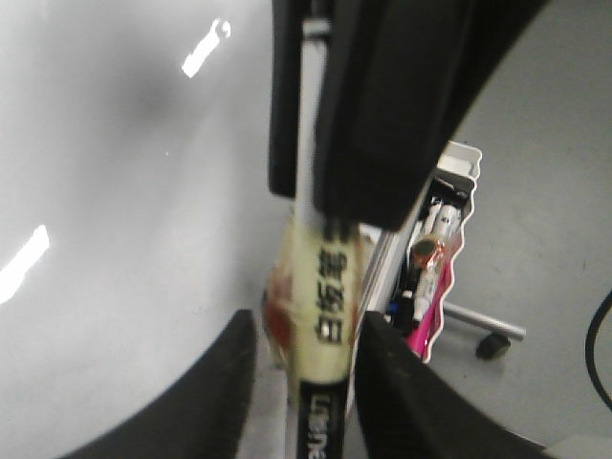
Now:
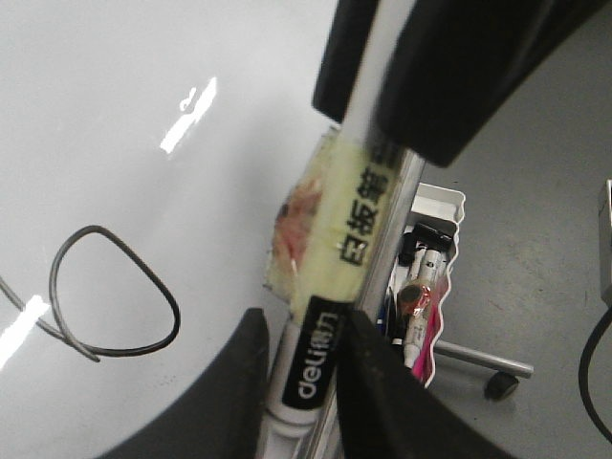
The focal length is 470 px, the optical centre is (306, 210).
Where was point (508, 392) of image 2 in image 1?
[499, 353]
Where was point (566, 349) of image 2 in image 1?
[560, 314]
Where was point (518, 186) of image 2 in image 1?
[528, 151]
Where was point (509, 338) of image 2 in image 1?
[504, 301]
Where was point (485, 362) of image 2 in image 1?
[480, 323]
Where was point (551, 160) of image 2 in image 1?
[564, 126]
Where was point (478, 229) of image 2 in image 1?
[484, 191]
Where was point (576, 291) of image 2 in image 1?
[575, 258]
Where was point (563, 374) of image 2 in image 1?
[555, 338]
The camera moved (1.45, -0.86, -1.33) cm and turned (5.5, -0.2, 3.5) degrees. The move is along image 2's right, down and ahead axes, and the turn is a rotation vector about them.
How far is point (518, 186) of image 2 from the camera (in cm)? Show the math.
Match in image 1: (528, 151)
Lens distortion: small
Corrected for the turn = (528, 151) rotated by (-5.5, 0.2, -3.5) degrees = (525, 183)
Parallax in x = 525 − 518 = 7 px, too small to triangulate
Depth by eye ≈ 139.3 cm
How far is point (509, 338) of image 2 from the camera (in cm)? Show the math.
Match in image 1: (504, 301)
Lens distortion: small
Corrected for the turn = (504, 301) rotated by (-5.5, 0.2, -3.5) degrees = (517, 336)
Parallax in x = 517 − 509 = 8 px, too small to triangulate
Depth by eye ≈ 109.6 cm
